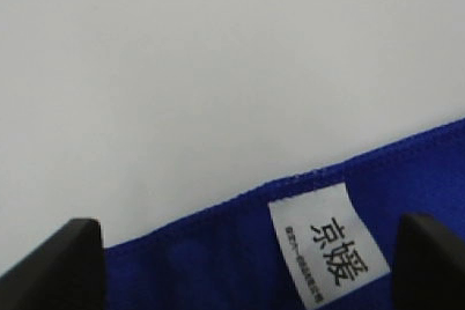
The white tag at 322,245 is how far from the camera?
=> I'd say 17.5 centimeters.
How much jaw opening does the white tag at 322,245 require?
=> Looks like 2.7 centimeters.
